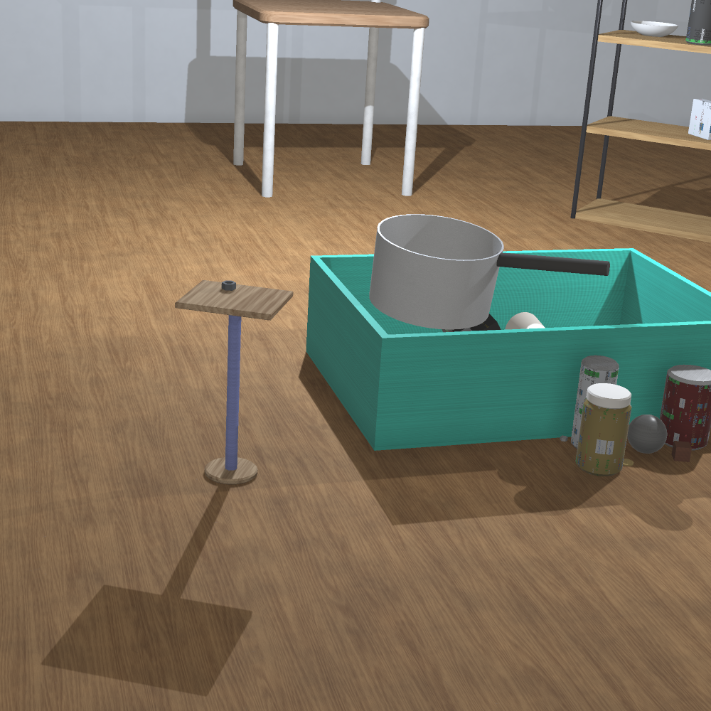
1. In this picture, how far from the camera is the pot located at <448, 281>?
Looks like 1.82 meters.
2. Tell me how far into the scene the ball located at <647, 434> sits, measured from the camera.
Around 1.73 meters.
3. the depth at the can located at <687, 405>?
I'd estimate 1.75 meters.
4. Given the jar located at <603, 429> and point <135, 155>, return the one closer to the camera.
The jar located at <603, 429>, by the look of it.
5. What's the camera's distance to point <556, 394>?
Estimated at 1.77 meters.
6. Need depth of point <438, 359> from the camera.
Its depth is about 1.69 meters.
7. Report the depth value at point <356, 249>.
Maybe 2.69 meters.
